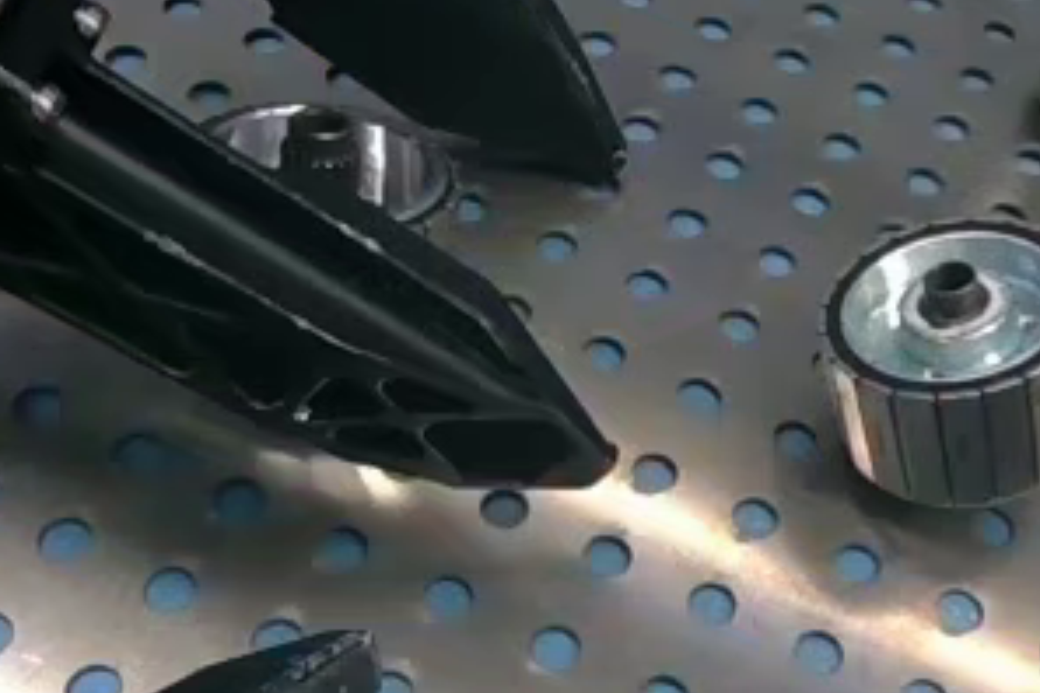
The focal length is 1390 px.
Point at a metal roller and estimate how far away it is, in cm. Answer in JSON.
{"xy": [957, 327], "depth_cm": 18.6}
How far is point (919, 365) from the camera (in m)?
0.188
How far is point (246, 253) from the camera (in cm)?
14.5
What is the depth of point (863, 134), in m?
0.248
